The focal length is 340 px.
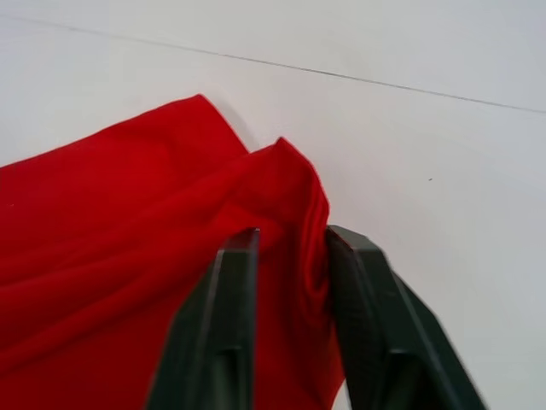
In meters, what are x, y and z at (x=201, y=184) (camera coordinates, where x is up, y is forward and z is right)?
(0.006, 0.116, -0.025)

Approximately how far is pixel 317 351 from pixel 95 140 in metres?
0.12

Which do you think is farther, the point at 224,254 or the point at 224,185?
the point at 224,185

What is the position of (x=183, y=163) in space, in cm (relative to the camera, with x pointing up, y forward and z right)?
(1.5, 12.8, -3.4)

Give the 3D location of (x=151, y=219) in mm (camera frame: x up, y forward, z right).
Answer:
(-6, 112, -40)

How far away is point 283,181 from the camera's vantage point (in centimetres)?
10.9

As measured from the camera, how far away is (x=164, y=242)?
0.355 ft

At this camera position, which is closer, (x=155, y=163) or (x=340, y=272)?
(x=340, y=272)

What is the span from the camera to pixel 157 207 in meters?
0.11

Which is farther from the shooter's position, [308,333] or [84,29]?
[84,29]

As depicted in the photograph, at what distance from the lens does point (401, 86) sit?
17.7 centimetres

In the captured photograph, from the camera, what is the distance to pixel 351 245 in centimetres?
7.6

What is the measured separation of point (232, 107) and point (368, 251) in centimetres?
11.0

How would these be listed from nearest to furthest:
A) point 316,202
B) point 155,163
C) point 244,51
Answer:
1. point 316,202
2. point 155,163
3. point 244,51

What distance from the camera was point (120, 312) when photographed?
9.7cm

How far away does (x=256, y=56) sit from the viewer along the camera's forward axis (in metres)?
0.18

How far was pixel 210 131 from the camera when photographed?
0.14m

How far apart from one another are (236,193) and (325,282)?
0.158 ft

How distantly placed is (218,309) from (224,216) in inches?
2.05

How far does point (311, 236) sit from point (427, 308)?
32mm

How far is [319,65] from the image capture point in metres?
0.18

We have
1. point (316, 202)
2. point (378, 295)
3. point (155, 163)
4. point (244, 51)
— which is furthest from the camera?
point (244, 51)
